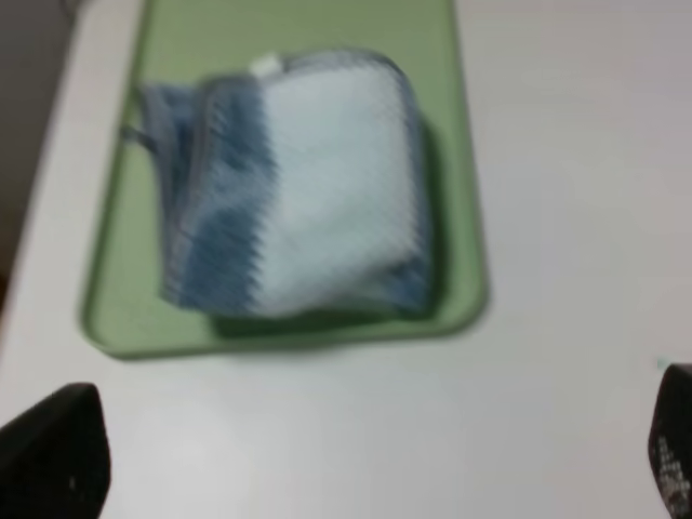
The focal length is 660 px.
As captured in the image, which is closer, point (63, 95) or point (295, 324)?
point (295, 324)

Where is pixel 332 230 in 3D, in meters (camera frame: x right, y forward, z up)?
(-0.007, 0.373, 0.014)

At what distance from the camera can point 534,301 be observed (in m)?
0.413

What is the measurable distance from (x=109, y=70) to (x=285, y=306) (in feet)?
1.086

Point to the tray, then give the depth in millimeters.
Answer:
(454, 142), 476 millimeters

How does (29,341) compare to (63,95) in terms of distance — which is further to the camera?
(63,95)

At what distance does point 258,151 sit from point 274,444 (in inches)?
7.11

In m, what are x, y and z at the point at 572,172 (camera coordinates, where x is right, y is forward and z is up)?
(0.155, 0.451, 0.056)

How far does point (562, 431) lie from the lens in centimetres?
38.5

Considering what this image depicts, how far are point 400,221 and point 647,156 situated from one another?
0.192m

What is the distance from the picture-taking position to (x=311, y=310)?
0.432 m

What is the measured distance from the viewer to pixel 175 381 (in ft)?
1.417

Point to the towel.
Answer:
(297, 184)

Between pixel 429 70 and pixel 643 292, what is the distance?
230mm

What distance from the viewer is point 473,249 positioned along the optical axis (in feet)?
1.415

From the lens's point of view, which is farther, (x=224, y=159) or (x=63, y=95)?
(x=63, y=95)

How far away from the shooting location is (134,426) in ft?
1.378

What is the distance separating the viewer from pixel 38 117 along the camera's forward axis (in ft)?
2.744

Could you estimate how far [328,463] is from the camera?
0.396m
